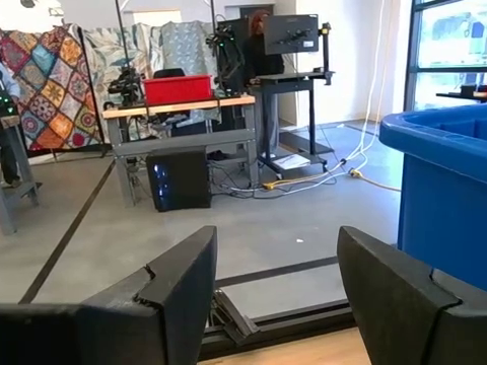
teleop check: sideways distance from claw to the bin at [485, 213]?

Just about 119 mm to the right.

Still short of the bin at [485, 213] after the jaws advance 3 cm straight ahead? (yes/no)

yes

